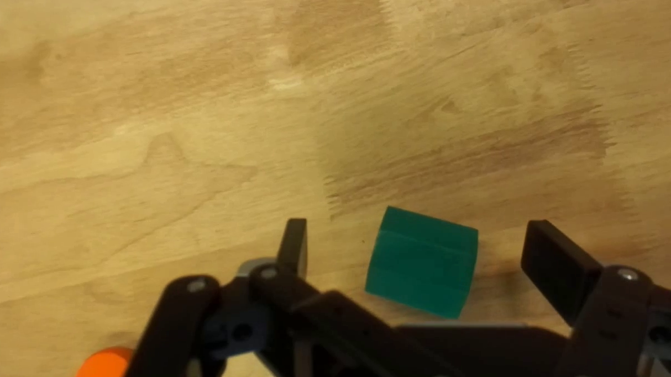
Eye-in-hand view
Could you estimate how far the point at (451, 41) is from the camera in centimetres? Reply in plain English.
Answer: The point at (451, 41) lies at roughly 20.7 cm from the camera.
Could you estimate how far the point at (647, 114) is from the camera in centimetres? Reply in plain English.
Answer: The point at (647, 114) lies at roughly 18.4 cm from the camera.
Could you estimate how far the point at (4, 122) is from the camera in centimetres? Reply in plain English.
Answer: The point at (4, 122) lies at roughly 24.8 cm from the camera.
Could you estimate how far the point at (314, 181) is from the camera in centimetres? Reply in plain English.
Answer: The point at (314, 181) lies at roughly 20.6 cm from the camera.
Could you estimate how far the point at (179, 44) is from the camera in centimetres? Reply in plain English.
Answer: The point at (179, 44) lies at roughly 23.6 cm from the camera.
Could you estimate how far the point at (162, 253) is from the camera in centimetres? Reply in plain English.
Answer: The point at (162, 253) lies at roughly 21.4 cm from the camera.
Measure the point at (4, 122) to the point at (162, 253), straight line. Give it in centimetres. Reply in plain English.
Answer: The point at (162, 253) lies at a distance from the point at (4, 122) of about 13.7 cm.
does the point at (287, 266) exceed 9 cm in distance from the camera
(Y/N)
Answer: Y
